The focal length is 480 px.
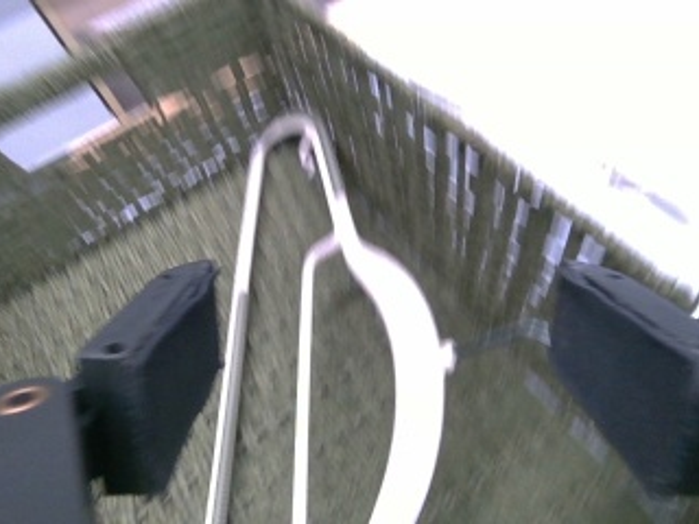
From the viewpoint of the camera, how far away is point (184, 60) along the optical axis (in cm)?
27.7

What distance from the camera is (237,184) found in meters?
0.330

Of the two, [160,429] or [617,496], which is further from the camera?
[617,496]

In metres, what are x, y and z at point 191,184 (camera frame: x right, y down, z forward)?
(-0.113, -0.055, 0.334)

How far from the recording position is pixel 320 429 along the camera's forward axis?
228 mm

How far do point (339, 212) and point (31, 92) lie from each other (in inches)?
6.85

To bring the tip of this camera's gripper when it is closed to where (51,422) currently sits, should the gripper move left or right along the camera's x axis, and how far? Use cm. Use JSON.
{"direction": "left", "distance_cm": 4.3}

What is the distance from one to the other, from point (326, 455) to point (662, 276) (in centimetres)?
15.9

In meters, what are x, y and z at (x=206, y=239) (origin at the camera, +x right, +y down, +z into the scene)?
(-0.094, -0.015, 0.307)

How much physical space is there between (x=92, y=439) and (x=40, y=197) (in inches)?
10.57

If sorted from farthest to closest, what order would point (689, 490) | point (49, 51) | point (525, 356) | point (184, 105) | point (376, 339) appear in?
point (49, 51) > point (184, 105) > point (376, 339) > point (525, 356) > point (689, 490)

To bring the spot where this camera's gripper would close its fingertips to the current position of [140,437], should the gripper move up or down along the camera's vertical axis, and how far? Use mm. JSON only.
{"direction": "down", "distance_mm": 18}

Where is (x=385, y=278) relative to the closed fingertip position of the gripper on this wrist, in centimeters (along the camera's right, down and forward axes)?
(0.8, -0.1, 8.0)

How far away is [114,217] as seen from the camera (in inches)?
12.44

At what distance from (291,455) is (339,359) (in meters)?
0.052

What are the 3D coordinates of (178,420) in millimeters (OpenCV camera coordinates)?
(-29, 26, 78)

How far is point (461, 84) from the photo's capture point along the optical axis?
36.0cm

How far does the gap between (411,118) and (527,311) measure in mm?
92

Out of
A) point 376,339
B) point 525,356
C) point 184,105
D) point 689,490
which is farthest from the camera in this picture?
point 184,105

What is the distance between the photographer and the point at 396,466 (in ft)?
0.491

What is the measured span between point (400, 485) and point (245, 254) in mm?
179

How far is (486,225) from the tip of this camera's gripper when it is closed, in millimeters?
91

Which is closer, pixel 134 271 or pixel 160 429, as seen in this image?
pixel 160 429

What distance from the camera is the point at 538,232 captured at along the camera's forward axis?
0.525ft

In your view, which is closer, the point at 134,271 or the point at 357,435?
the point at 357,435

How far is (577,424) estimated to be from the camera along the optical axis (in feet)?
0.694

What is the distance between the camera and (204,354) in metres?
0.091
